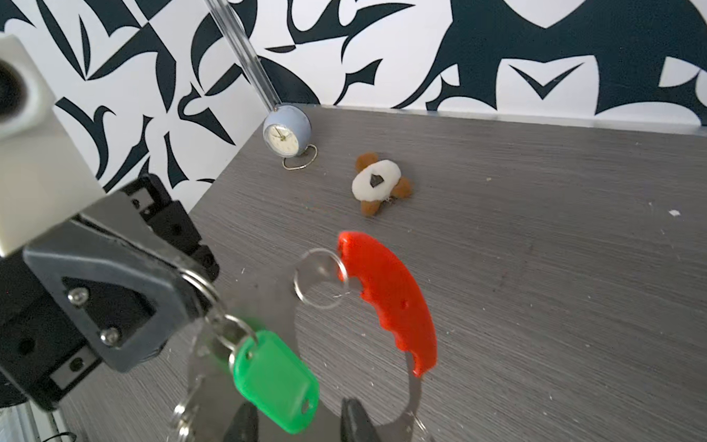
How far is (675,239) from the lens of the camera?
1.296 ft

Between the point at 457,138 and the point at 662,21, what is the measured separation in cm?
23.6

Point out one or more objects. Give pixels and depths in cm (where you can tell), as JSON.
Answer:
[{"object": "white-and-brown plush", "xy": [382, 184], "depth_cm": 53.0}, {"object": "curved red-orange bar", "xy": [393, 298]}]

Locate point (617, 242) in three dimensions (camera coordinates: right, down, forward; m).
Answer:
(0.267, 0.020, 0.410)

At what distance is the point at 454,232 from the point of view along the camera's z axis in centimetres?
47.9

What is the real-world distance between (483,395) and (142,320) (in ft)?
1.073

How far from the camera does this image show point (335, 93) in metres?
0.766

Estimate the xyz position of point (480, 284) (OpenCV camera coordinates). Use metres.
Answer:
(0.139, 0.067, 0.428)

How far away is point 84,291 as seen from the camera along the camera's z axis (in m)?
0.130

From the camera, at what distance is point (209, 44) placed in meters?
0.739

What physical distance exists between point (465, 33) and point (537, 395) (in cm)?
44.2

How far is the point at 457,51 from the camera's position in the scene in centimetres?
56.2

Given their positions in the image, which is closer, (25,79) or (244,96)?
(25,79)

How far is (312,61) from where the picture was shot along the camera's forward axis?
0.729m

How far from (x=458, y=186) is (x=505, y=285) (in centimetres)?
15.2

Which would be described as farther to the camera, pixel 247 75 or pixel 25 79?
pixel 247 75

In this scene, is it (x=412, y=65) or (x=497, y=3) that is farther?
(x=412, y=65)

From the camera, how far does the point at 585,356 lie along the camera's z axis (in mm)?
359
